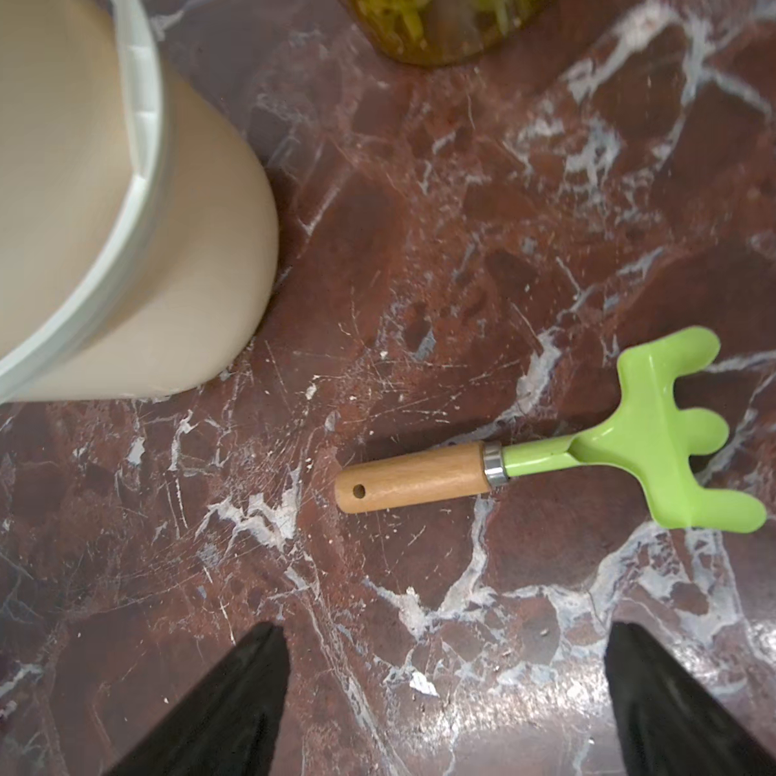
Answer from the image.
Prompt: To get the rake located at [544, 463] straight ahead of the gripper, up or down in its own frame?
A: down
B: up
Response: A: down

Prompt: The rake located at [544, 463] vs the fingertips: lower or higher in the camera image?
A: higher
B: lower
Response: A: higher

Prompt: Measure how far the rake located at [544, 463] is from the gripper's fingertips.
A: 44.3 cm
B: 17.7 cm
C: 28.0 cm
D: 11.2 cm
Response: D: 11.2 cm

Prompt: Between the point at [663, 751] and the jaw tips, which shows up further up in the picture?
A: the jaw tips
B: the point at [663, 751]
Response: A: the jaw tips

